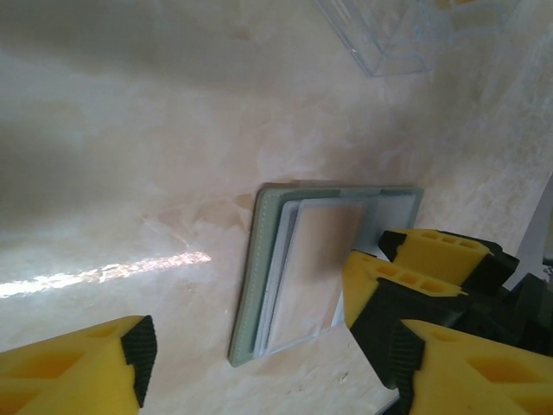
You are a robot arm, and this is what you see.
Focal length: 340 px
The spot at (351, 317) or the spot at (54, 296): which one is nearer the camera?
spot at (54, 296)
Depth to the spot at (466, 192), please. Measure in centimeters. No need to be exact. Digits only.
33
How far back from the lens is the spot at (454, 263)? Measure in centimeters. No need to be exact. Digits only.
20
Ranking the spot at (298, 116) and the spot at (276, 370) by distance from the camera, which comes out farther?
spot at (276, 370)
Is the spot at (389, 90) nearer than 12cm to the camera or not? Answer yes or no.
no
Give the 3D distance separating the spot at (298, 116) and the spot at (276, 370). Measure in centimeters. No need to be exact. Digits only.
17
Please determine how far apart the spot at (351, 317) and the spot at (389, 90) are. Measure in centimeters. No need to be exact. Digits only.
13
